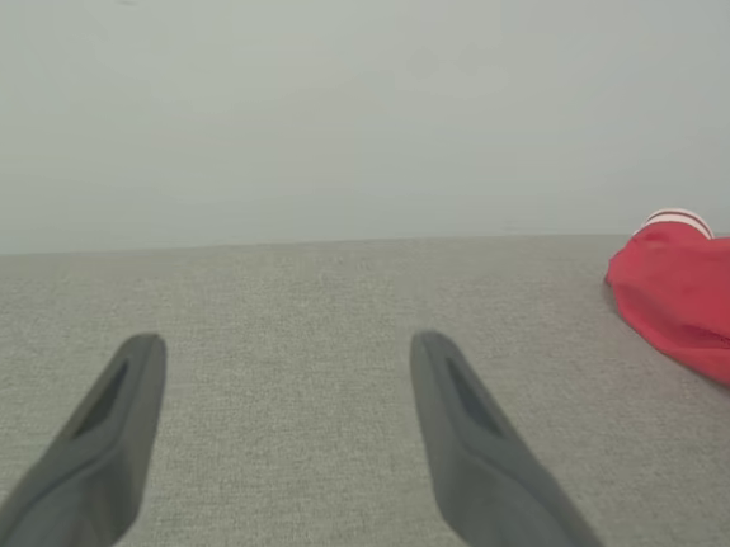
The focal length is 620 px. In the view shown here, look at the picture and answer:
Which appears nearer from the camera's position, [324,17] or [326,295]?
[326,295]

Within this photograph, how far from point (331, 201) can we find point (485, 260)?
0.234 m

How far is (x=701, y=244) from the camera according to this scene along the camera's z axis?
34.2cm

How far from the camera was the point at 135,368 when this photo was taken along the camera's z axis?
0.091m

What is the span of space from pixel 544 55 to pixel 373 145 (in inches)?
6.98

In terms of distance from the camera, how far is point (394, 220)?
65.8 centimetres

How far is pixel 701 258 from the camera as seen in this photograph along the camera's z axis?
33.8cm

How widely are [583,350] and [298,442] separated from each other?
0.165 m

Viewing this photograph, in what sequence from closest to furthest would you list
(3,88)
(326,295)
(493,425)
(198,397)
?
(493,425)
(198,397)
(326,295)
(3,88)

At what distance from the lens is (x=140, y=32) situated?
0.543m

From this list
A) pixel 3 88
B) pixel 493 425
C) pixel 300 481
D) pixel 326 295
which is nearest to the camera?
pixel 493 425

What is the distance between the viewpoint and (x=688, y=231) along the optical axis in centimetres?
36.9

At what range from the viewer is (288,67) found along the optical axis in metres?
0.575

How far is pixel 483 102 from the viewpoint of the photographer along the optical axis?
0.617 meters

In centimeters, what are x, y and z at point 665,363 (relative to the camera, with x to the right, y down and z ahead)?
(15.5, 4.7, 33.4)

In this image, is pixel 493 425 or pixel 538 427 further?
pixel 538 427

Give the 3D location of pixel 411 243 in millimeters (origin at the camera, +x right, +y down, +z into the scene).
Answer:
(34, -23, 482)

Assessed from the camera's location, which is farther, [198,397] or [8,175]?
[8,175]

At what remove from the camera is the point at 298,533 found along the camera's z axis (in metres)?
0.229

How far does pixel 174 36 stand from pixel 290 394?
39.1 centimetres

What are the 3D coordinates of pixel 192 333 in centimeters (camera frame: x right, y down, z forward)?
(-9.9, 3.4, 34.5)

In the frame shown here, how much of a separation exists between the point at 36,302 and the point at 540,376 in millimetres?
305

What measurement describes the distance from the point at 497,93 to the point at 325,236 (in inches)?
8.54
